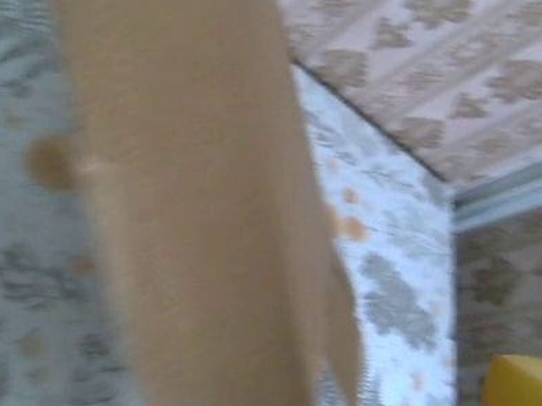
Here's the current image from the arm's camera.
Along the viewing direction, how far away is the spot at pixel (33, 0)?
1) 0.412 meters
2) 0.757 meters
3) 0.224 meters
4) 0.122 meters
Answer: 1)
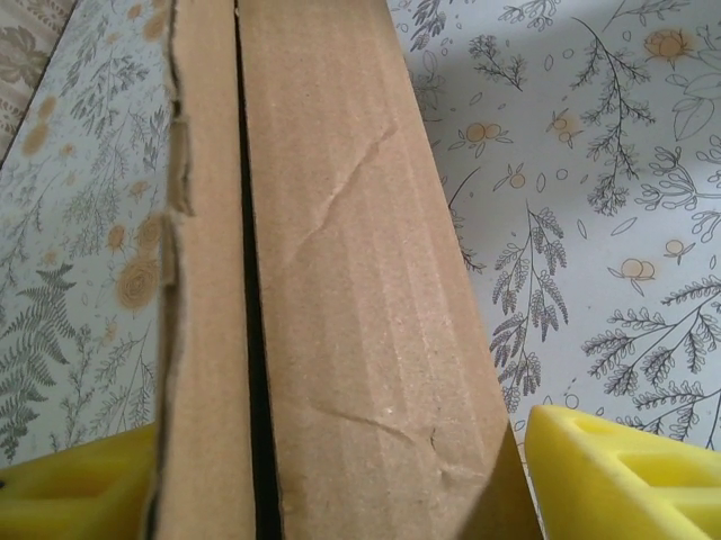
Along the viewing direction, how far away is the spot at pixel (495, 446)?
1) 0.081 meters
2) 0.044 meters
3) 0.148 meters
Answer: 1)
